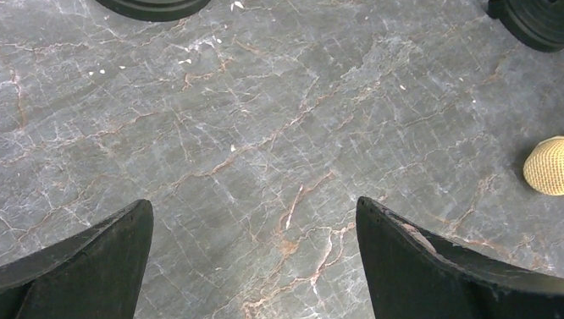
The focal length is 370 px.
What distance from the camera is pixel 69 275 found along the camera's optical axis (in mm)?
79

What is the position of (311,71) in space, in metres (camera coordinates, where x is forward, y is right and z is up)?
(0.303, 0.023, 0.072)

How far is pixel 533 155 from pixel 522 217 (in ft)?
0.181

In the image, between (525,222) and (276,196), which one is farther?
(525,222)

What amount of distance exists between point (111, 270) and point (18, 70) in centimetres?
19.3

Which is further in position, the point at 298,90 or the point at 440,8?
the point at 440,8

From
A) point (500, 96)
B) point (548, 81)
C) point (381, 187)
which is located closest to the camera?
point (381, 187)

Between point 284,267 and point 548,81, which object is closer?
point 284,267

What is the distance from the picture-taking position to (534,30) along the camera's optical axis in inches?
15.83

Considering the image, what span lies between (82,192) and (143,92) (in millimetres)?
79

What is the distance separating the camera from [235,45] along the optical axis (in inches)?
11.26

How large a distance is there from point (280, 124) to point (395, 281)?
181 mm

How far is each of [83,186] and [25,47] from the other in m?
0.104

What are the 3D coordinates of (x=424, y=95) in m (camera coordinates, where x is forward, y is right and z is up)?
(0.338, 0.128, 0.058)

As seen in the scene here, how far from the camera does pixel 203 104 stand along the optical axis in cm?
26.0

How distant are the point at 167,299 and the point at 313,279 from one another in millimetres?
95

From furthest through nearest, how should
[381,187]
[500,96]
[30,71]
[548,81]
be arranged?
1. [548,81]
2. [500,96]
3. [381,187]
4. [30,71]

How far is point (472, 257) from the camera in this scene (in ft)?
0.298

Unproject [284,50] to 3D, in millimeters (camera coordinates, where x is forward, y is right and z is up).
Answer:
(301, 2, 89)

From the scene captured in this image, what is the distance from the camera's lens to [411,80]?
33.7 cm

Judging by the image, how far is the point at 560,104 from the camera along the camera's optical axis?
40.0 centimetres

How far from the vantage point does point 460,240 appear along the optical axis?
0.297 m

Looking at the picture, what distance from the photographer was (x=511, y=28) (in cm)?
40.8
